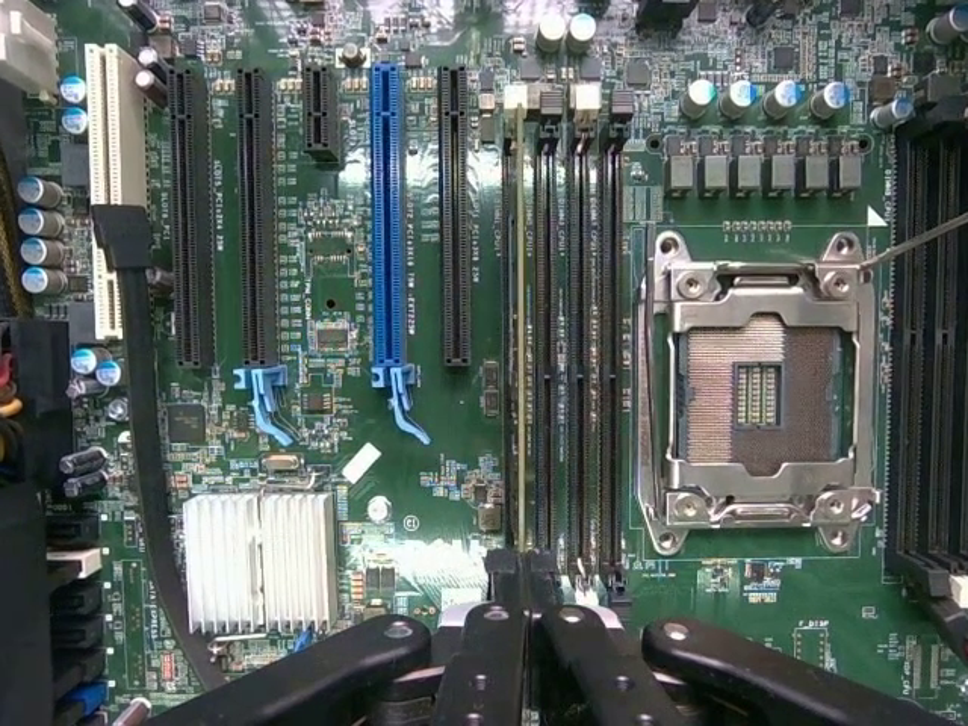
Input: If you nudge a selection box from the CPU socket to the heatsink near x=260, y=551 on this image using arrow keys, do you press left or right?
Output: Left
Input: Wedging a spacer between the CPU socket and the heatsink, should it be placed just right or left of the heatsink in the image?
Output: Right
Input: Treating the image as a 2D array with row 0 at the bottom, is the CPU socket in a higher-numbered row than the heatsink?
Output: Yes
